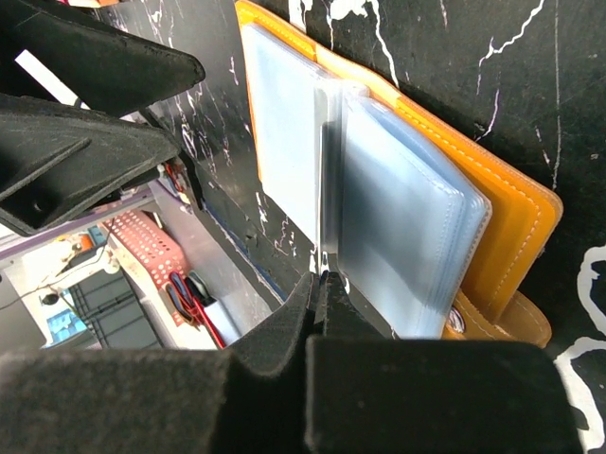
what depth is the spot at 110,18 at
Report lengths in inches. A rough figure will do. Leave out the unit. 17
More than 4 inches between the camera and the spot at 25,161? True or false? true
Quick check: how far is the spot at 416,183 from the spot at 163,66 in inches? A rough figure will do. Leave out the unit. 7
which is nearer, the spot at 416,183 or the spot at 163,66 spot at 416,183
